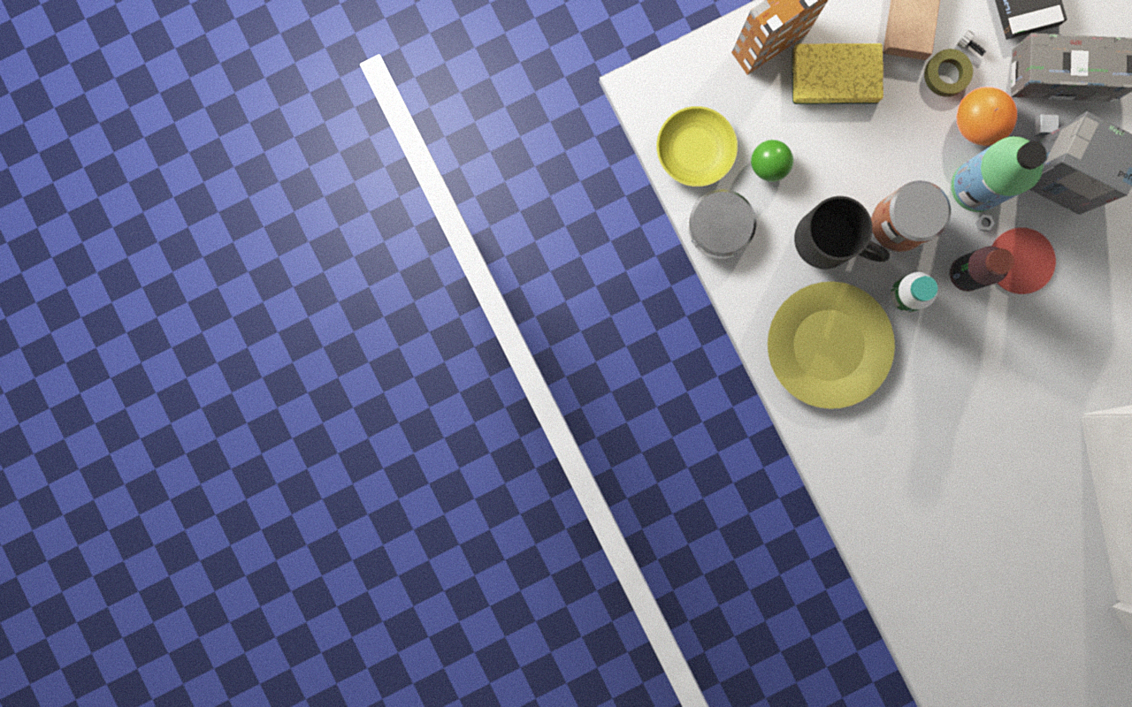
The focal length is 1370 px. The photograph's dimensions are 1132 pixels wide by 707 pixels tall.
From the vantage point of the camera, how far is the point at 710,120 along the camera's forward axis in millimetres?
1752

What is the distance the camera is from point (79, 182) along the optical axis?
241.2 cm

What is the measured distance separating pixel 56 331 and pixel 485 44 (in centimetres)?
90.4

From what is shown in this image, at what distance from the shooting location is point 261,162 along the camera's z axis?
241.3 cm

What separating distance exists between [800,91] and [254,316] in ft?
3.620

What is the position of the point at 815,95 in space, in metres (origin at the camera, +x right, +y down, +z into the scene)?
(0.316, -0.327, 1.739)

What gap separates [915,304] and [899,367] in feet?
0.345

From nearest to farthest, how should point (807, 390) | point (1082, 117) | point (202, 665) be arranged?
point (1082, 117) < point (807, 390) < point (202, 665)

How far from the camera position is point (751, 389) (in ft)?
7.854

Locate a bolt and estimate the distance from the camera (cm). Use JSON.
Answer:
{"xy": [970, 43], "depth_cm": 175.2}

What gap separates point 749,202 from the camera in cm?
172.7

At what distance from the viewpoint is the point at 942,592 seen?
1.734 metres

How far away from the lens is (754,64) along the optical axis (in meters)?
1.725

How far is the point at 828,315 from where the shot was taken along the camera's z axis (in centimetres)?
174.7

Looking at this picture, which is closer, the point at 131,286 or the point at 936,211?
the point at 936,211

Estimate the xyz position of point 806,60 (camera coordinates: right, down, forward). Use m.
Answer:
(0.304, -0.372, 1.741)

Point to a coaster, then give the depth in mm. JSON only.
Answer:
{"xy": [1028, 260], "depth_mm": 1750}

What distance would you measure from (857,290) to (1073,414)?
1.041 feet

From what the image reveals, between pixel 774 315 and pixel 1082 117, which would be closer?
pixel 1082 117
